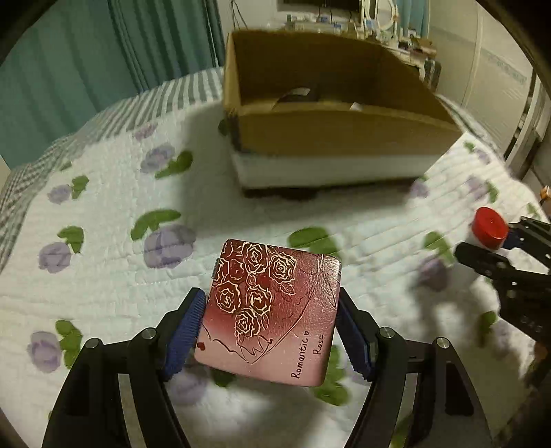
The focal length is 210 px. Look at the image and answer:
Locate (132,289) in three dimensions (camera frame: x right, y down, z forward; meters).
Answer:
(-0.110, 0.045, 0.145)

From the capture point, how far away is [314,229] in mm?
181

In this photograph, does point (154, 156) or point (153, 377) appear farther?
point (154, 156)

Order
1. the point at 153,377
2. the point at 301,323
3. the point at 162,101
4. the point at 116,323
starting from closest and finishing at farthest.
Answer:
the point at 153,377 → the point at 301,323 → the point at 116,323 → the point at 162,101

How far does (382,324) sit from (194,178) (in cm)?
21.9

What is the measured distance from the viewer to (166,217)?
180 millimetres

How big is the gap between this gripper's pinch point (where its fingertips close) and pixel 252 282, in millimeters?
27

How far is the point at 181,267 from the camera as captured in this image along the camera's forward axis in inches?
6.27

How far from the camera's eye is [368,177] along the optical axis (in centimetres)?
18.0

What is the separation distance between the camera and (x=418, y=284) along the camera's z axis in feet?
0.50

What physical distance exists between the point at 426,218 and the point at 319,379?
19.8 centimetres

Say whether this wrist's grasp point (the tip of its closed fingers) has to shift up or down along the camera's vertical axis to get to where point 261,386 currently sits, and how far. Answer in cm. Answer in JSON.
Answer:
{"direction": "down", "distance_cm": 6.6}

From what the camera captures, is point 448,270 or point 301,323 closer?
point 301,323

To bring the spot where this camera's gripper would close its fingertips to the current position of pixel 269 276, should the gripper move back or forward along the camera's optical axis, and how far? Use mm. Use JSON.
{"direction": "back", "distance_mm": 23}

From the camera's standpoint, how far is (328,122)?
0.389ft

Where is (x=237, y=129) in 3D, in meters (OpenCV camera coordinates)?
(-0.018, -0.064, 0.116)

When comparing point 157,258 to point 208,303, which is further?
point 157,258

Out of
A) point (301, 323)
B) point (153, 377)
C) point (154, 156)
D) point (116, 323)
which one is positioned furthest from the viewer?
point (154, 156)

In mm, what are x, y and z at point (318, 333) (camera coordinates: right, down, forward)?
(25, 48, 93)

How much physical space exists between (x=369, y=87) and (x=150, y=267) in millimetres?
379

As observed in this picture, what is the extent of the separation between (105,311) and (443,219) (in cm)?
34.7

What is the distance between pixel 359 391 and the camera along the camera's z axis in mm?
112

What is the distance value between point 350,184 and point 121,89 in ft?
6.46

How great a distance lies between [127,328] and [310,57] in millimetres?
361

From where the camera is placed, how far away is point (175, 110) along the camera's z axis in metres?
0.25

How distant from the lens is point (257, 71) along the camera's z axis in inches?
8.68

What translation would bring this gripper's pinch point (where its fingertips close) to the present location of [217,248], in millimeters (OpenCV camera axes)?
(-40, -24, 39)
